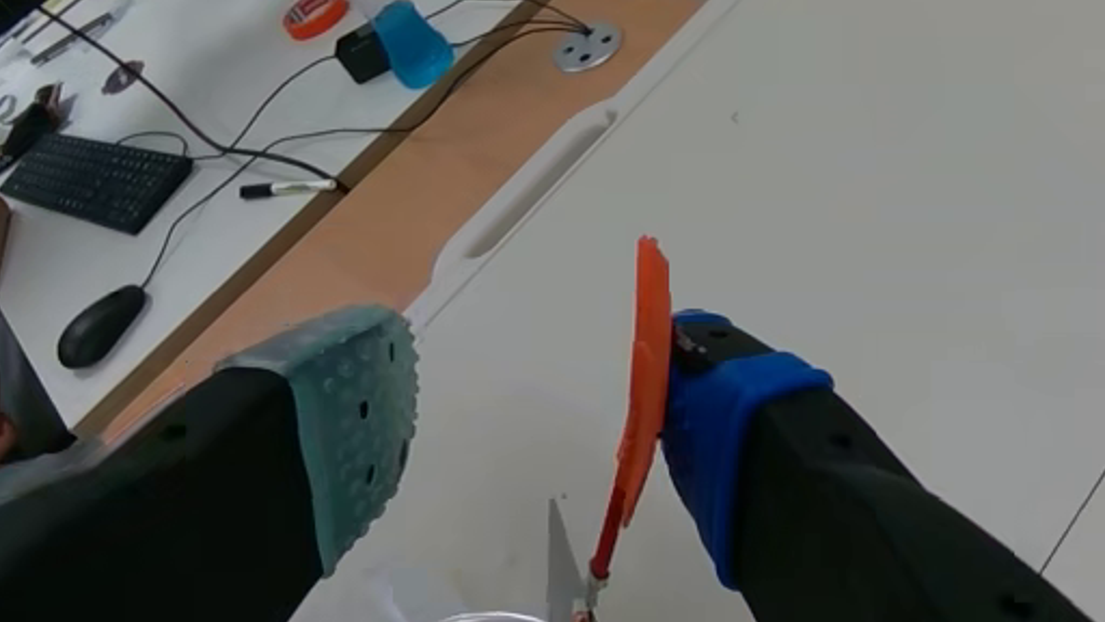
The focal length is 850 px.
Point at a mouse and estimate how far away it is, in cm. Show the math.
Location: (89, 337)
Opposite edges: (67, 365), (133, 286)
Apparent size = √((133 − 67)² + (365 − 286)²) = 103 px
Physical size ≈ 10.0 cm
Depth = focal length × physical size ÷ apparent size = 850 × 10.0 ÷ 103 = 82.5 cm
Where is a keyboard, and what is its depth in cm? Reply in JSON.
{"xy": [104, 184], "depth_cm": 104.4}
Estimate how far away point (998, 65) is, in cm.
34.6
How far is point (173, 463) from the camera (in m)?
0.069
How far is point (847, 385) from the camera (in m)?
0.287
